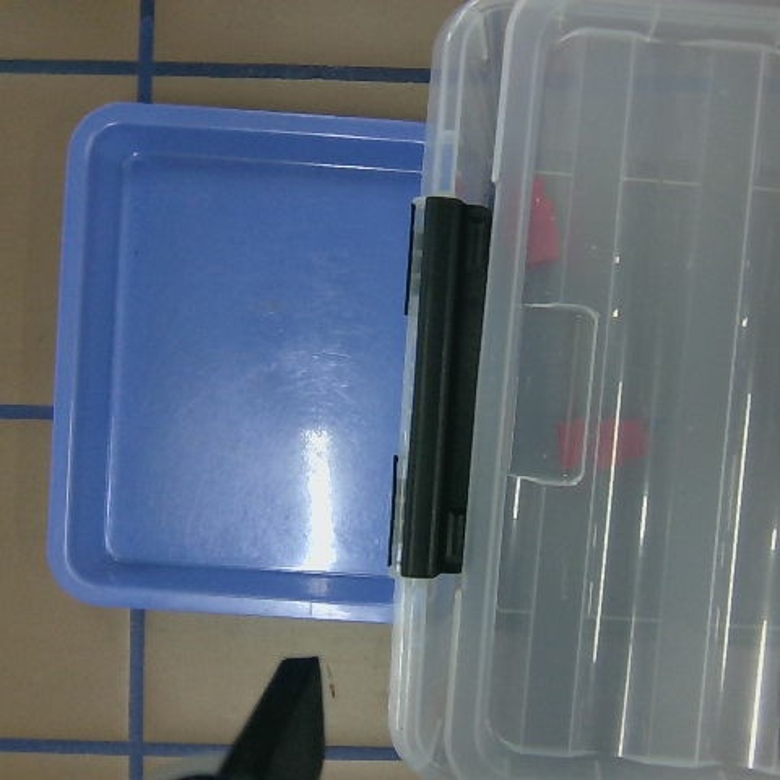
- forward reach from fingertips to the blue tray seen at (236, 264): 37.3 centimeters
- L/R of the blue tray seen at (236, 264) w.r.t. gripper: Left
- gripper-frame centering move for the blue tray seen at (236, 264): 19.4 centimeters to the left; 10.8 centimeters up
